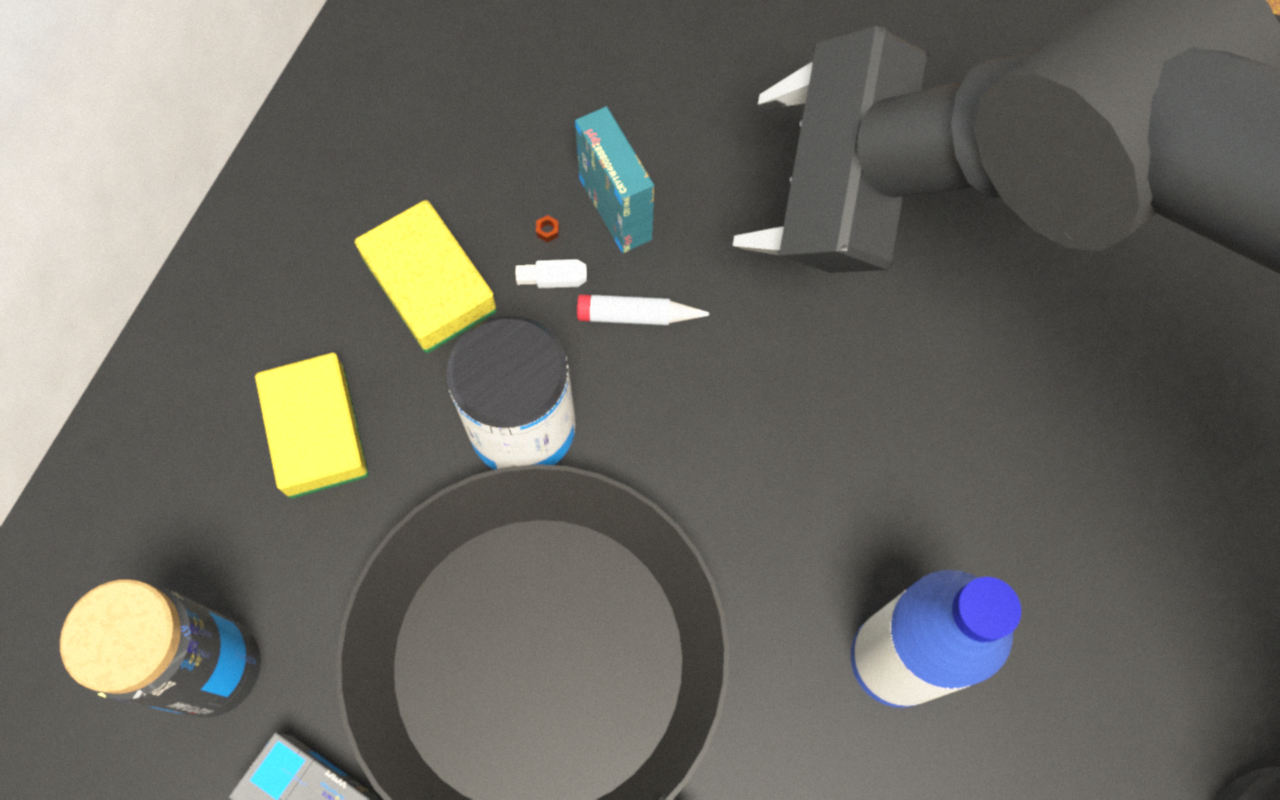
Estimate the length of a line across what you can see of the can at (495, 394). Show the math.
True size ≈ 7.1 cm
Opposite edges: (453, 400), (570, 384)
Apparent size = √((570 − 453)² + (400 − 384)²) = 118 px
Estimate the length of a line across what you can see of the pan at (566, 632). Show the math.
True size ≈ 23.8 cm
Opposite edges: (340, 632), (726, 632)
Apparent size = 726 − 340 = 386 px
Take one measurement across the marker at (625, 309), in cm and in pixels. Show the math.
True size ≈ 9.3 cm
Opposite edges: (578, 307), (707, 313)
Apparent size = √((707 − 578)² + (313 − 307)²) = 129 px
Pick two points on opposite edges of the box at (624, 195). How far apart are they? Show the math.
True size ≈ 10.3 cm
Opposite edges: (580, 118), (650, 240)
Apparent size = √((650 − 580)² + (240 − 118)²) = 141 px
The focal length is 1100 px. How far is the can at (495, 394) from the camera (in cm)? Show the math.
Distance = focal length × true size / apparent size = 1100 × 7.1 / 118 = 66.2 cm
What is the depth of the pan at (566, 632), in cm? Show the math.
Distance = focal length × true size / apparent size = 1100 × 23.8 / 386 = 67.8 cm
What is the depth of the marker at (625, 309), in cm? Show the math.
Distance = focal length × true size / apparent size = 1100 × 9.3 / 129 = 79.3 cm
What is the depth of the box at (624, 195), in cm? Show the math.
Distance = focal length × true size / apparent size = 1100 × 10.3 / 141 = 80.4 cm
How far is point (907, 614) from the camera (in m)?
0.584
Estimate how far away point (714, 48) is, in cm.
88.3
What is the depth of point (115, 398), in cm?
77.2
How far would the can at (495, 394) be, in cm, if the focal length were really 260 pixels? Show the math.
Distance = focal length × true size / apparent size = 260 × 7.1 / 118 = 15.6 cm
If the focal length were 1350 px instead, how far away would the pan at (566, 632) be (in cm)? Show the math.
Distance = focal length × true size / apparent size = 1350 × 23.8 / 386 = 83.2 cm
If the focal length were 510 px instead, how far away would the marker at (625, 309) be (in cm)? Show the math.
Distance = focal length × true size / apparent size = 510 × 9.3 / 129 = 36.8 cm
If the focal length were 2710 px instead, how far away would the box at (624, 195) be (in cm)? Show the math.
Distance = focal length × true size / apparent size = 2710 × 10.3 / 141 = 198.0 cm
